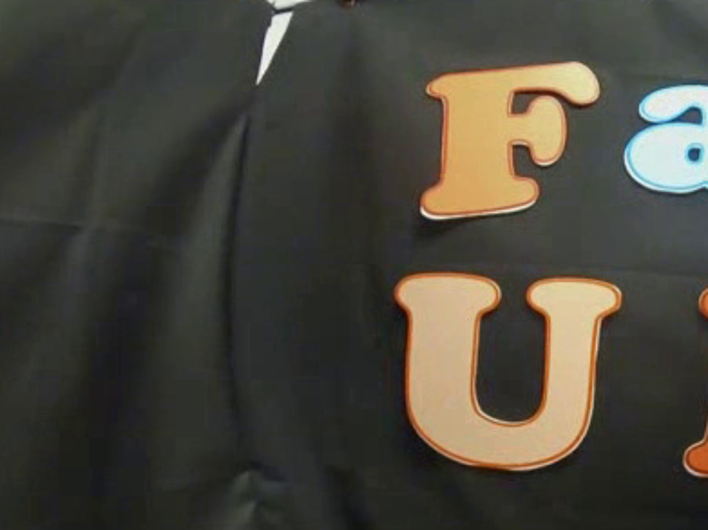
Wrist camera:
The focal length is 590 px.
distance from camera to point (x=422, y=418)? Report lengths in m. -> approx. 0.827 metres
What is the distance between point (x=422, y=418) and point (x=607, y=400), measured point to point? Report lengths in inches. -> approx. 10.8 inches
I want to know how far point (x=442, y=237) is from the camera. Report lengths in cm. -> approx. 89.3 centimetres
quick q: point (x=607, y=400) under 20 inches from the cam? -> no
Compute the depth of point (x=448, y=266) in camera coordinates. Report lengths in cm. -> approx. 87.8 centimetres
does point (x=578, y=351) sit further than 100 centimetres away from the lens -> no
